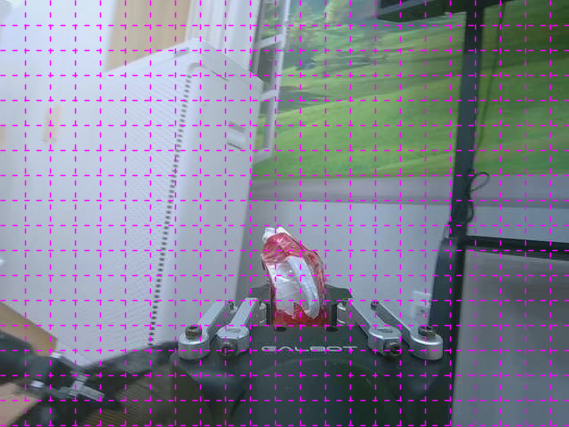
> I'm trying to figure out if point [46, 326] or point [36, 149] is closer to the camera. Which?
point [46, 326]
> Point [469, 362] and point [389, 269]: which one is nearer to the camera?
point [469, 362]
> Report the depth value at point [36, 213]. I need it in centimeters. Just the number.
148
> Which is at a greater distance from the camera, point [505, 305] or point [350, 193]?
point [350, 193]
